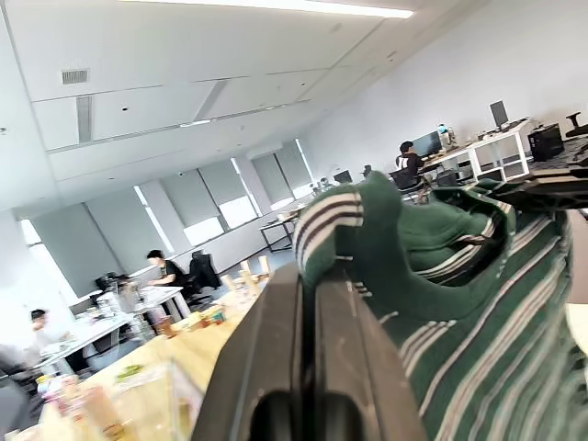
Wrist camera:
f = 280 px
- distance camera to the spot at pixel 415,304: 12cm
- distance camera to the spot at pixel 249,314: 7cm
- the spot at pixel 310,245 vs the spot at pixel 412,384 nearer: the spot at pixel 310,245
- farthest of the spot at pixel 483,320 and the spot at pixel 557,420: the spot at pixel 557,420
